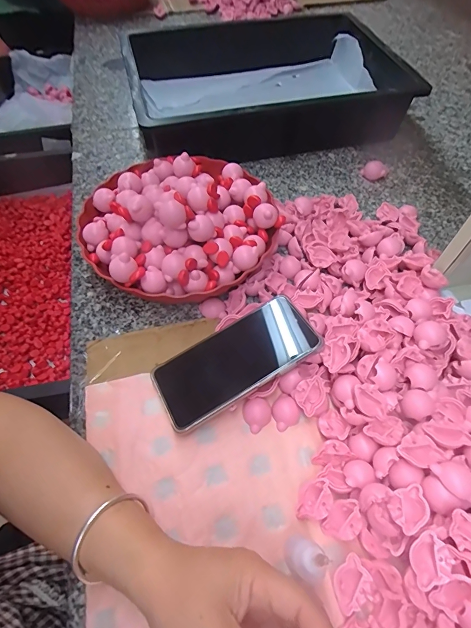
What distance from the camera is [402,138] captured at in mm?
617

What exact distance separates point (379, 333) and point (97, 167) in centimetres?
47.2

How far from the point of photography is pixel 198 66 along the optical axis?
27.85 inches

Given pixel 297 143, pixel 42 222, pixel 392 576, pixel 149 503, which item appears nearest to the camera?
pixel 392 576

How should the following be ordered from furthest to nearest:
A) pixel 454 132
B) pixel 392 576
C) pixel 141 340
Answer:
pixel 454 132 → pixel 141 340 → pixel 392 576

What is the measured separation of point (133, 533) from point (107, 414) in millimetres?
134

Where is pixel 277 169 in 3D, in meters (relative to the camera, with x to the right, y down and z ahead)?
(0.065, -0.227, 0.573)

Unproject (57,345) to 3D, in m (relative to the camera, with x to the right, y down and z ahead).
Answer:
(-0.321, 0.057, 0.662)

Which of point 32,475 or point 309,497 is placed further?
point 309,497

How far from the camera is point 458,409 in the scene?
331 mm

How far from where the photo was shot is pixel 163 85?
66.6 centimetres

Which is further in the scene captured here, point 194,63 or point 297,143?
point 194,63

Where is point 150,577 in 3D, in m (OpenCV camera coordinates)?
(-0.053, 0.164, 0.228)

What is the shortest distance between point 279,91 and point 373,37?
176 mm

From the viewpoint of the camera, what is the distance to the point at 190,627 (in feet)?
0.674

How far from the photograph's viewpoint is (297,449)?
348mm

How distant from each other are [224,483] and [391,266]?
30.0 cm

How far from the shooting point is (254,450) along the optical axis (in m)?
0.342

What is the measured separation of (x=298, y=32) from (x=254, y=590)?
3.118 feet

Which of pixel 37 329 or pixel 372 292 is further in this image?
pixel 37 329

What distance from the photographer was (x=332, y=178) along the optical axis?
56.7 cm

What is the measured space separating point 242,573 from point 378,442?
15.9 cm

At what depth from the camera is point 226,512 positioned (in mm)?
312
